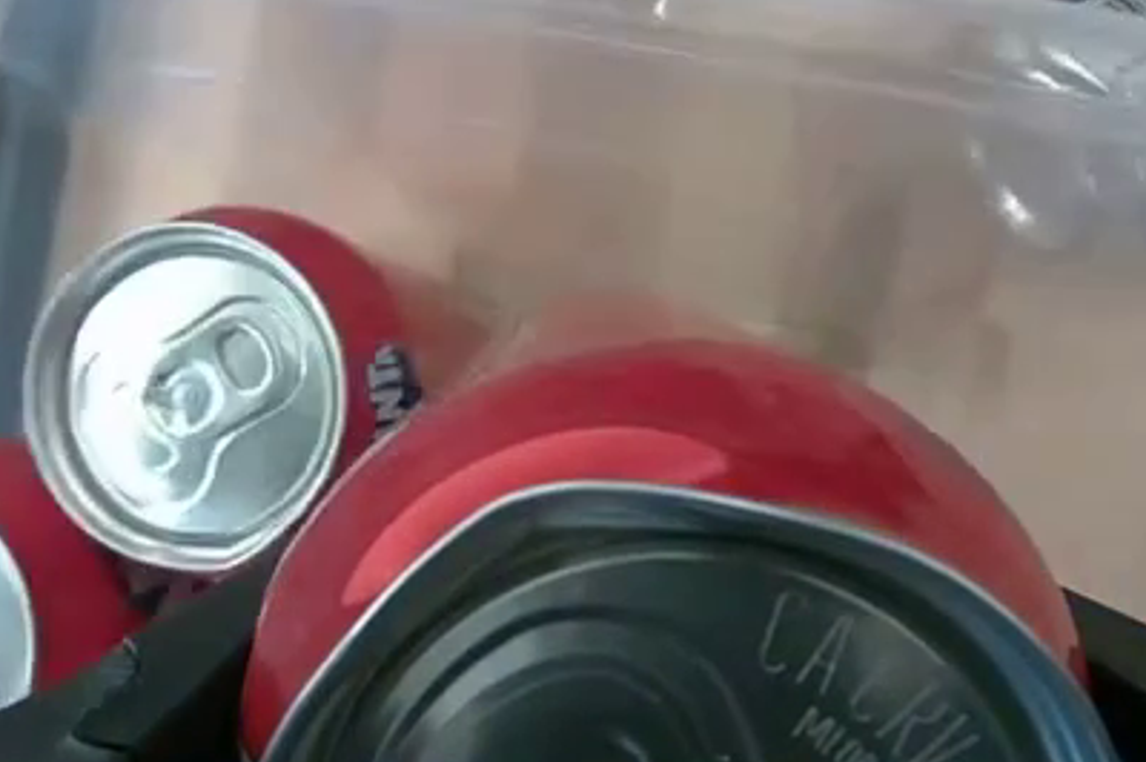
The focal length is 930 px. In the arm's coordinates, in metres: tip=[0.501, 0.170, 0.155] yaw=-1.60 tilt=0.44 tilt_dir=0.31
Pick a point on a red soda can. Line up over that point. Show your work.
Red soda can: pixel (654, 657)
Where the gripper would land: (629, 568)
Offset right in the picture ≈ 0.005 m
Offset up in the picture ≈ -0.002 m
Picture right, in the arm's axes = (cos(yaw), sin(yaw)) = (cos(-1.60), sin(-1.60)) = (-0.029, -1.000)
Picture up, in the arm's axes = (-sin(yaw), cos(yaw)) = (1.000, -0.029)
Move = offset right × picture right + offset up × picture up = 0.005 × (-0.029, -1.000) + (-0.002) × (1.000, -0.029) = (-0.002, -0.005) m
New position = tip + move = (0.501, 0.170) + (-0.002, -0.005) = (0.499, 0.165) m
Length of the move = √((-0.002)² + (-0.005)²) = 0.005 m
Lined up to begin with (within 0.02 m)? 0.005 < 0.02, so yes
